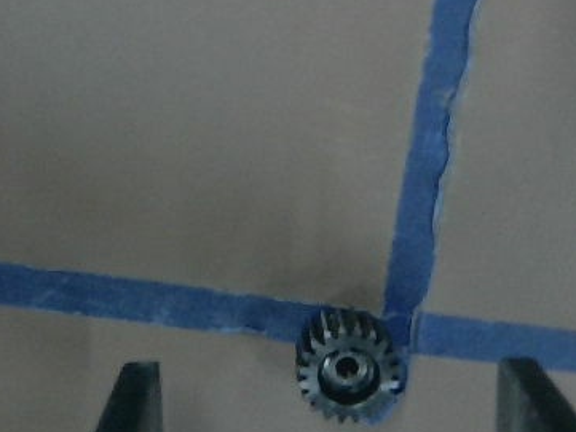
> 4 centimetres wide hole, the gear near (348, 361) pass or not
Yes
